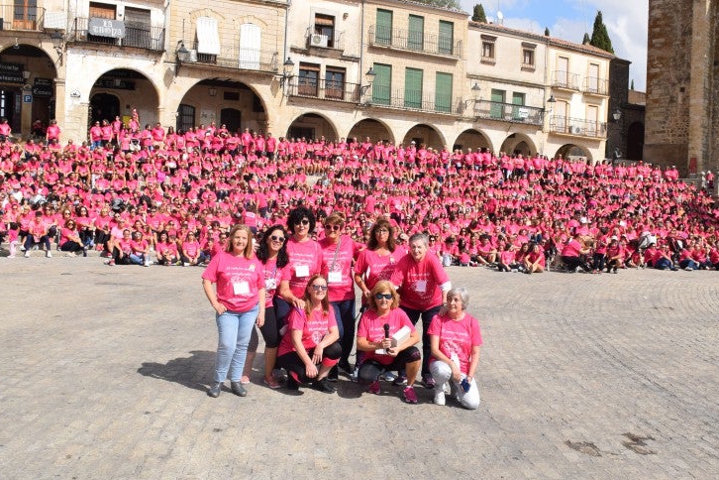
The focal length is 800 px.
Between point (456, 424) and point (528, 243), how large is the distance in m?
15.5

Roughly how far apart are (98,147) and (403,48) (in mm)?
20238

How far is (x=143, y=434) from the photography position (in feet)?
20.1

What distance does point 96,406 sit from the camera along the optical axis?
6761 mm

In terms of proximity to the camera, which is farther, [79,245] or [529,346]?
[79,245]

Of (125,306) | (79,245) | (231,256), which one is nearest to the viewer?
(231,256)

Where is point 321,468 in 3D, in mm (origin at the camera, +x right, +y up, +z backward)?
(-265, -1595, -5591)

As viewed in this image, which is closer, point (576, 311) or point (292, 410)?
point (292, 410)

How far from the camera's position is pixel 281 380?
26.3 ft

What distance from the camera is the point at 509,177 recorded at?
3244cm

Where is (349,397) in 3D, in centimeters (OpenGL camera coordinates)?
(-10, -149, -758)

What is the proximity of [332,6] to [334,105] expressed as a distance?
522 cm

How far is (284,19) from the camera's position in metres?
40.0

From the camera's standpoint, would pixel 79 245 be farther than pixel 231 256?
Yes

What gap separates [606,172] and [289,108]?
51.6 feet

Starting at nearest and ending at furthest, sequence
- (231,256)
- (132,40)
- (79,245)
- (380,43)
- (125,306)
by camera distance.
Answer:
(231,256) < (125,306) < (79,245) < (132,40) < (380,43)

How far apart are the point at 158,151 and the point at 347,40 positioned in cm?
1741

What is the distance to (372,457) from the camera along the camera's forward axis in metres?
5.85

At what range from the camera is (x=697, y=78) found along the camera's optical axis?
150 feet

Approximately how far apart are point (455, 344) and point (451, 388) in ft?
1.89

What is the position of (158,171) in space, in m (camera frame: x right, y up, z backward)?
(-6.45, 2.22, -26.10)

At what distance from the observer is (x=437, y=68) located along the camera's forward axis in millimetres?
45006

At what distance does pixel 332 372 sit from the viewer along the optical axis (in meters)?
8.05
